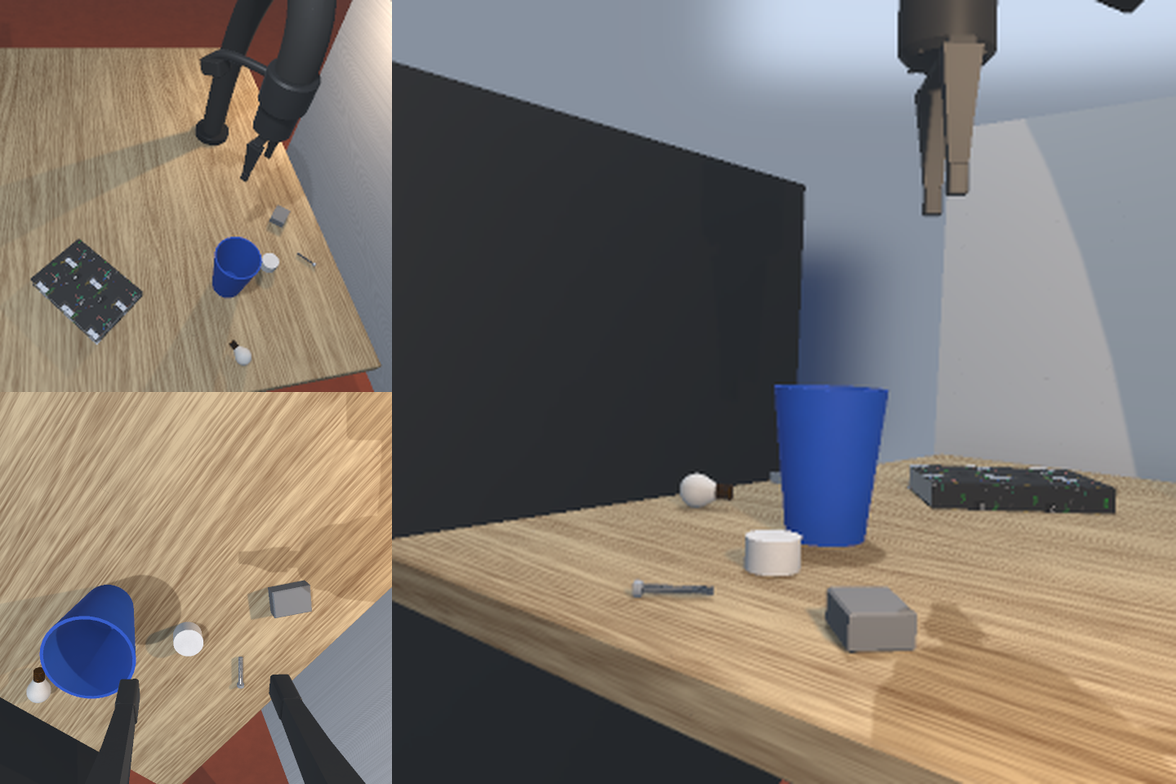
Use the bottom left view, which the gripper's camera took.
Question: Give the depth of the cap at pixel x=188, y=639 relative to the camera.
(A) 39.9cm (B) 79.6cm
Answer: (A)

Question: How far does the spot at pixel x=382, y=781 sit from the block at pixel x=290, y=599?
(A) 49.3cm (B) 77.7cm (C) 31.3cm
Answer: (A)

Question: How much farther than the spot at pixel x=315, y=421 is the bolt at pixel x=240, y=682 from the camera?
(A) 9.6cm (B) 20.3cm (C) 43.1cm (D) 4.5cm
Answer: (A)

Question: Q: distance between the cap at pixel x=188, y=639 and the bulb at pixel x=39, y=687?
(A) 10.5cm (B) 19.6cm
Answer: (B)

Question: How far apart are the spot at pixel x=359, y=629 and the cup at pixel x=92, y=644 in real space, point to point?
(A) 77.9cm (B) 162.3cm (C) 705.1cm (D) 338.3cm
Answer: (A)

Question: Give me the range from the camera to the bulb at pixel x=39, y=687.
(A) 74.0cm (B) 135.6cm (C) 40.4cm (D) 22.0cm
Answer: (C)

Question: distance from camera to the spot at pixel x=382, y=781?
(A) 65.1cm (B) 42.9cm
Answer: (A)

